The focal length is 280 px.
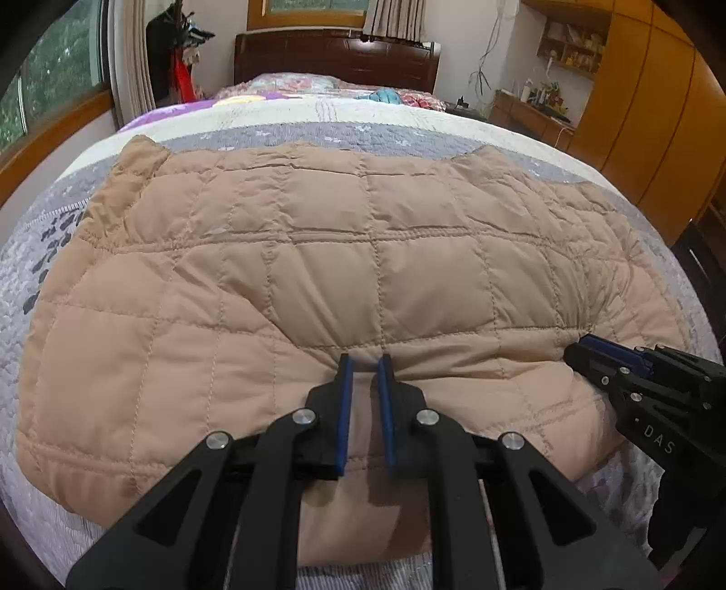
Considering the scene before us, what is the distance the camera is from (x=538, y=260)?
14.2cm

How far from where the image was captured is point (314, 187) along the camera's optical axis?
14.7 cm

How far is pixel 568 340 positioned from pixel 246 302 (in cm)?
18.1

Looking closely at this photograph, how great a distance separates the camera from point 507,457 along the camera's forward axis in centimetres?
5.6

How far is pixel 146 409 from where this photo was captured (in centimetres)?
8.0

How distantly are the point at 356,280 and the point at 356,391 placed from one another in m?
0.049

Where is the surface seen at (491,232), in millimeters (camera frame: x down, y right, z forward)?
(-38, 71, 144)

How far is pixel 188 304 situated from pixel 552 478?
0.480 ft

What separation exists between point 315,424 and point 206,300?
0.250 feet

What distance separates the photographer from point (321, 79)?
166.7 centimetres

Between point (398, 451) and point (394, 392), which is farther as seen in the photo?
point (394, 392)

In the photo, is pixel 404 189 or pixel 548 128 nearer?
pixel 404 189

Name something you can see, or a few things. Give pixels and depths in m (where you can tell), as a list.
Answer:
- dark wooden headboard (336, 56)
- tan quilted jacket (317, 253): 0.126 m
- grey-and-lilac patterned bedspread (37, 278)

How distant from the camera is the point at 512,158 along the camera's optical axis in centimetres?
36.6

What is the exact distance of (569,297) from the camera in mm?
142

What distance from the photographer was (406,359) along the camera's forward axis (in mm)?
119

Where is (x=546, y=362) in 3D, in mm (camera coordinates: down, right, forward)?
(36, 102, 130)
